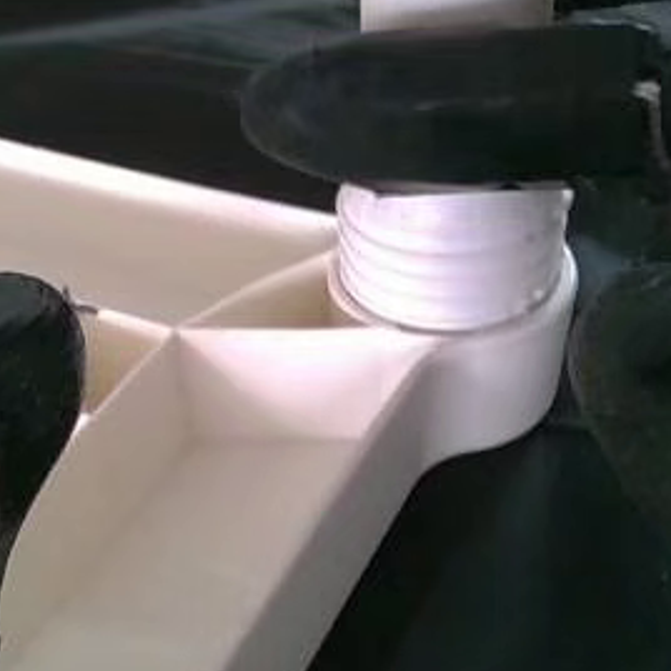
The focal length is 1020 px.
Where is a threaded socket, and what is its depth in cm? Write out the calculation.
Pixel: (451, 249)
Opposite edges: (334, 257), (564, 259)
Size in pixels = sqrt((564 - 334)^2 + (259 - 257)^2) = 230 px
Physical size: about 4.8 cm
Distance from the camera = focal length * physical size / size in pixels = 1020 * 4.8 / 230 = 21.3 cm
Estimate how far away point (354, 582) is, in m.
0.203
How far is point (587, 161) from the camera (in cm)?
17.3
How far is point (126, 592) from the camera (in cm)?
19.1
